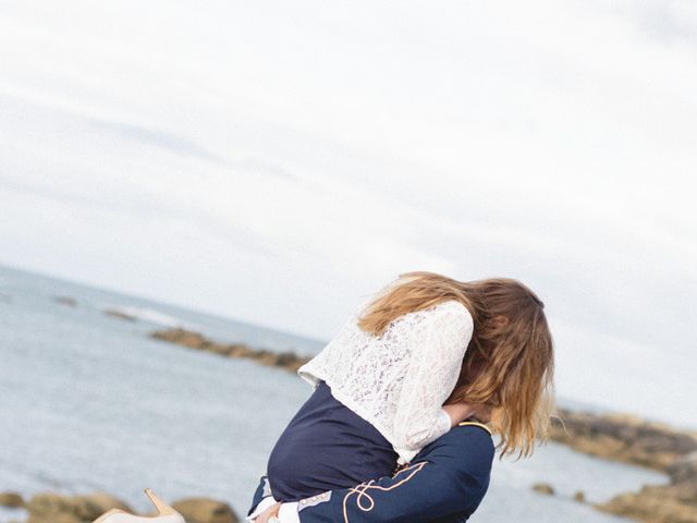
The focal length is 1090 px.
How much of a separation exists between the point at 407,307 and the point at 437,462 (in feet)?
1.22

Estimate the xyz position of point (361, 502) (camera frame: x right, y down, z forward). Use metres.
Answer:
(0.03, 0.56, 2.53)

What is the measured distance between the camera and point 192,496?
17.7 m

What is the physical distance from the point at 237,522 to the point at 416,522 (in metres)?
12.8

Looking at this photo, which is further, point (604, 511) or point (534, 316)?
point (604, 511)

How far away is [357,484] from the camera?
262 cm

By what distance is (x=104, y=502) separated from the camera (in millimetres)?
13805

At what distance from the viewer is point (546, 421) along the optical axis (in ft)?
9.25

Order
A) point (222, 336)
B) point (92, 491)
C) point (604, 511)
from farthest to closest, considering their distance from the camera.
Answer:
point (222, 336) > point (604, 511) > point (92, 491)

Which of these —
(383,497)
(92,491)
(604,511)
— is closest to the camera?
(383,497)

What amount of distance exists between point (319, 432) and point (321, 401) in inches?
4.1

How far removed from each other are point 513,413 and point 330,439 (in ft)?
1.51

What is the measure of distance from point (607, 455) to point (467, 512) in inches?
1691

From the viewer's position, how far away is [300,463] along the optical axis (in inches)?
105

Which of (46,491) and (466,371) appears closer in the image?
(466,371)

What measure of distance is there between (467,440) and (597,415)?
166 feet

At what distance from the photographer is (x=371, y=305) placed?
2.76 meters

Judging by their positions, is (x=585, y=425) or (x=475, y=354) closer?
(x=475, y=354)

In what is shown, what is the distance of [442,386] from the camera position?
258 cm

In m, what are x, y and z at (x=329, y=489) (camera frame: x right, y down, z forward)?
(-0.05, 0.55, 2.63)

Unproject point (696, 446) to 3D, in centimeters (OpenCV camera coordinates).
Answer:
(1388, 736, 4362)

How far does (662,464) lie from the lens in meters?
42.5

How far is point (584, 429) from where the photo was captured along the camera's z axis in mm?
47656
